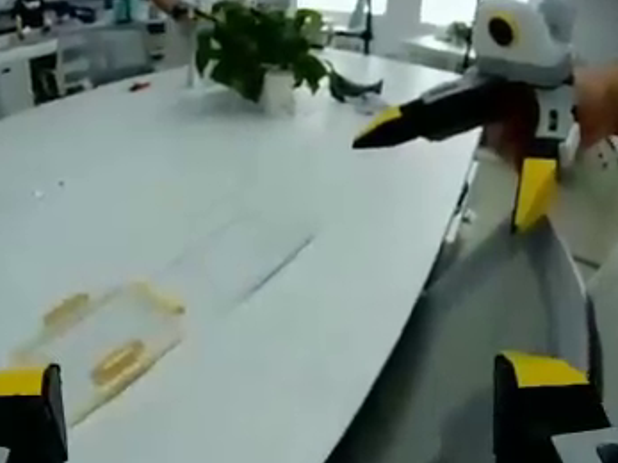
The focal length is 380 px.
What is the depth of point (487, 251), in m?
0.349
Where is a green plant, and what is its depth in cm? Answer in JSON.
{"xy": [252, 41], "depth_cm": 85.5}
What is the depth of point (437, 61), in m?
3.331
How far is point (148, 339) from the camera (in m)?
0.345
